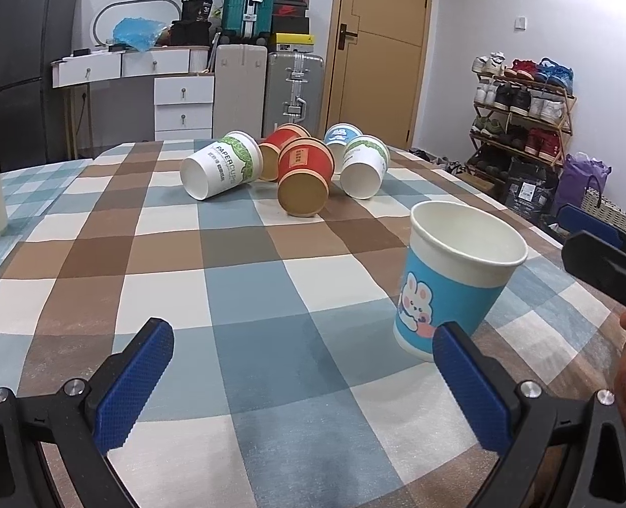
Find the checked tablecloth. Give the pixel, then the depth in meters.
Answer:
[230,278], 0.231 meters

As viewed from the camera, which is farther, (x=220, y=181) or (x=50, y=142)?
(x=50, y=142)

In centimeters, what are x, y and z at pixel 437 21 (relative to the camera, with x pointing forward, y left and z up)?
(209.4, -118.2, 209.8)

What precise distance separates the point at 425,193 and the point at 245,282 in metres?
0.34

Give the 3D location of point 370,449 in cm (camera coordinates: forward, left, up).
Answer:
(12.9, -2.8, -9.7)

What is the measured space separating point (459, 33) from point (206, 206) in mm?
2766

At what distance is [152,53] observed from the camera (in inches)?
50.07

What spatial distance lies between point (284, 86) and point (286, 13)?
21.00 inches

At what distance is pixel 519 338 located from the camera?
0.656 feet

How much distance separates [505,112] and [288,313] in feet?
6.45

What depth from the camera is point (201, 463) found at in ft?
0.37

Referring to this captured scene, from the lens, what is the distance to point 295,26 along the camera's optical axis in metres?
1.56

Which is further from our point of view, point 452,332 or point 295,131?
point 295,131

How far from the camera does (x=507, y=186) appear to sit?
1455 mm

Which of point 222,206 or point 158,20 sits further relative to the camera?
point 158,20

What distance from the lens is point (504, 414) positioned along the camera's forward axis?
0.06 metres

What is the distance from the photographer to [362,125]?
2481 mm

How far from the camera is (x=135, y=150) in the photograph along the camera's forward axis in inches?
19.82
